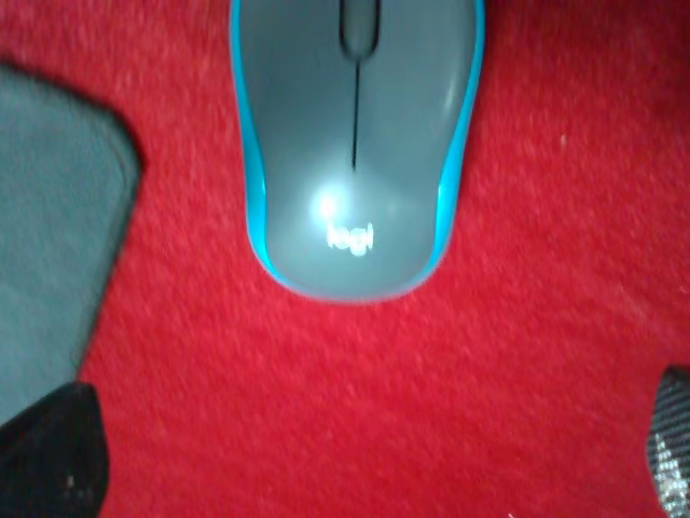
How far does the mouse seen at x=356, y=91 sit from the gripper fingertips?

0.067 m from the fingertips.

